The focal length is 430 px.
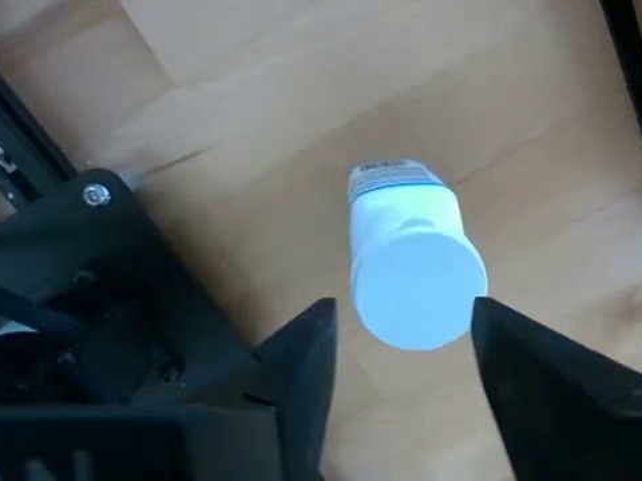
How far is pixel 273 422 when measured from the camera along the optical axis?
63 mm

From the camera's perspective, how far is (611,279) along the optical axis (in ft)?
0.706

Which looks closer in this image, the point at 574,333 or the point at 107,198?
the point at 107,198

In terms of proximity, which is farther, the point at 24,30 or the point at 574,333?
the point at 574,333

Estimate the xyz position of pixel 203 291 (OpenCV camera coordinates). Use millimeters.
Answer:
(-52, 23, 200)

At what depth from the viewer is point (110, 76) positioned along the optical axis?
19.1 centimetres

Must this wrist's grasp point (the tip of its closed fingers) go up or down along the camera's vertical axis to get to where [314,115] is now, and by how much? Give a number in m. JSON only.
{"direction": "up", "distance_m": 0.075}

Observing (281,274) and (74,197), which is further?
(281,274)

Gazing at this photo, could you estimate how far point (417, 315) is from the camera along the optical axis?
124 millimetres

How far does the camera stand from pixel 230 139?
0.650 ft

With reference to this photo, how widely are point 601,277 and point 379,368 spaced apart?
13.0 cm

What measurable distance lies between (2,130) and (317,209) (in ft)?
0.429

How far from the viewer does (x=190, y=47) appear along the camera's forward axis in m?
0.185

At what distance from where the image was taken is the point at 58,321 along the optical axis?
16.1 cm

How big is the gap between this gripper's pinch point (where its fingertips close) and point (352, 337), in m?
0.132

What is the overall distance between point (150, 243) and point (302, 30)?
0.360ft

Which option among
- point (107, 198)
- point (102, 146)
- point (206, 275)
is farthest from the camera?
point (206, 275)

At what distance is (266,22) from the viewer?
0.179m

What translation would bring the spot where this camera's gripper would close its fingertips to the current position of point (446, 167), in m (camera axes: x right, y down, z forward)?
(0.038, -0.054, 0.090)

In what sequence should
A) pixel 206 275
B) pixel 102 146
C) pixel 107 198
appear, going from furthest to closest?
pixel 206 275 → pixel 102 146 → pixel 107 198

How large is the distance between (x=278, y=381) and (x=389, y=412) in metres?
0.209

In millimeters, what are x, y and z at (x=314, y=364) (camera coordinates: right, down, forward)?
(-1, 25, 87)

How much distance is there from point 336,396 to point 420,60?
18.5 cm

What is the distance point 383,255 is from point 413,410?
0.170m

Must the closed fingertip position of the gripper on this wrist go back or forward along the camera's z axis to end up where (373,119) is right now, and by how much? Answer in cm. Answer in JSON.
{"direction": "forward", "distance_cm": 8.4}

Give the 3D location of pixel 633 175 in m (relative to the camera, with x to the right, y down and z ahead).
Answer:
(0.150, -0.031, 0.194)

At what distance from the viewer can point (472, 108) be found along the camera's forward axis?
18.7cm
